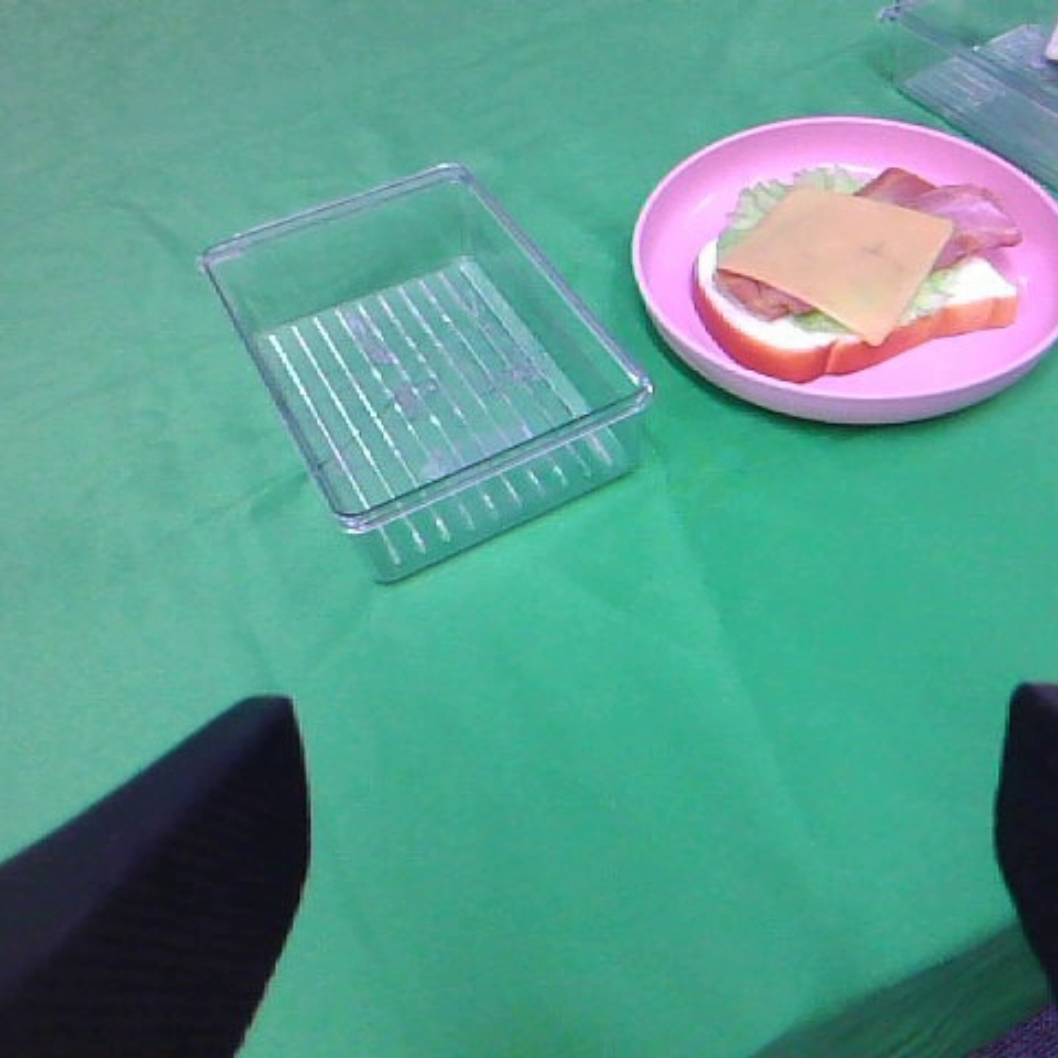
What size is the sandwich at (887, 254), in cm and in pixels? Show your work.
Physical size ~ 15.8 cm
Opposite edges: (697, 307), (1011, 220)
Size in pixels = sqrt((1011 - 697)**2 + (307 - 220)**2) = 326 px
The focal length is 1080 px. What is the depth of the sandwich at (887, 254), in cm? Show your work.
Distance from the camera = focal length * physical size / size in pixels = 1080 * 15.8 / 326 = 52.3 cm
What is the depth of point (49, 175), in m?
0.623
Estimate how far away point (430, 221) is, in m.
0.540
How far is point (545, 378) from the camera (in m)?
0.505
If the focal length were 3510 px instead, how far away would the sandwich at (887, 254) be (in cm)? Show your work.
Distance from the camera = focal length * physical size / size in pixels = 3510 * 15.8 / 326 = 170.1 cm
